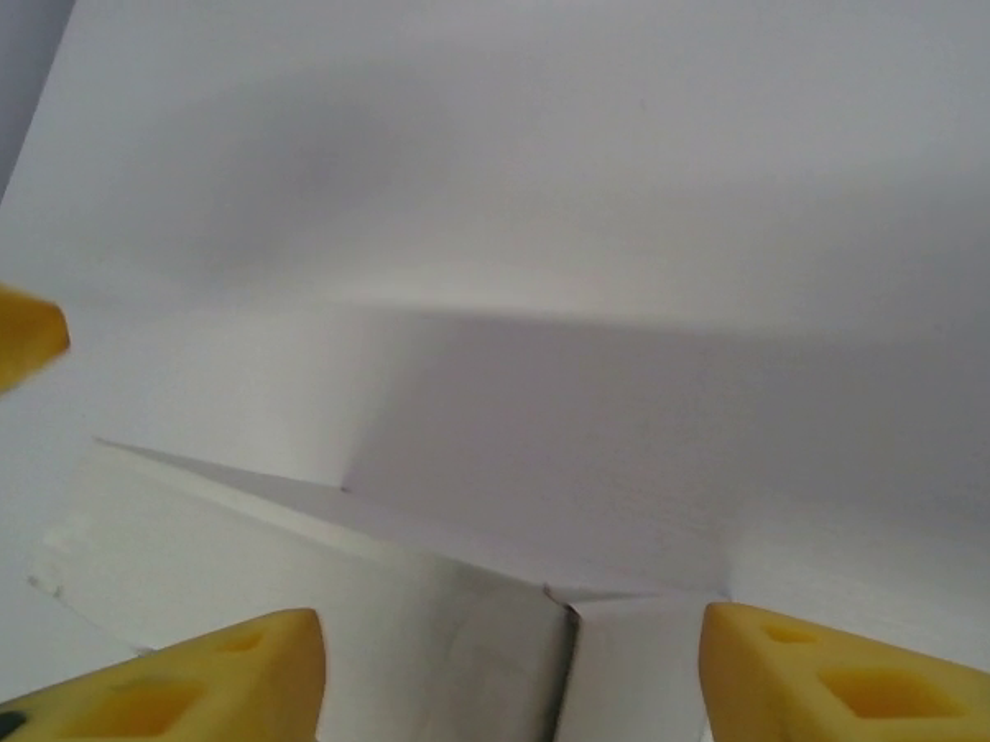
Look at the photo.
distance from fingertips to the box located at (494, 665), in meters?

0.004

